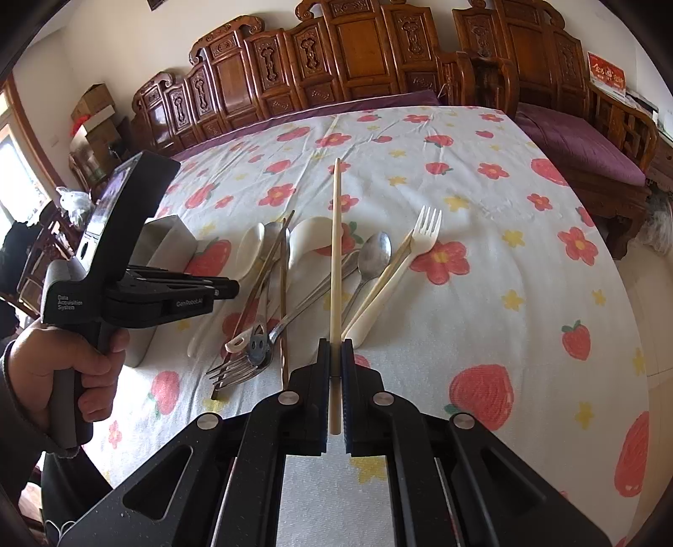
- Which is more close to camera, the pale chopstick at (335, 252) or the surface at (522, 184)?
- The pale chopstick at (335, 252)
- What distance separates the surface at (268, 342) from the camera? No need to be exact.
- 0.20 m
- How distant is the steel fork at (236, 370) from the pale chopstick at (335, 252)? No need to be exact.
- 0.13 m
- Would you say the surface at (442, 245) is behind the surface at (489, 318), depth-wise, from the camera's view?
- Yes
- what depth is the steel fork at (236, 370) at
No need to be exact.
- 0.20 m
- Which is the closer of the two, the surface at (164, 107) or the surface at (246, 383)?
- The surface at (246, 383)
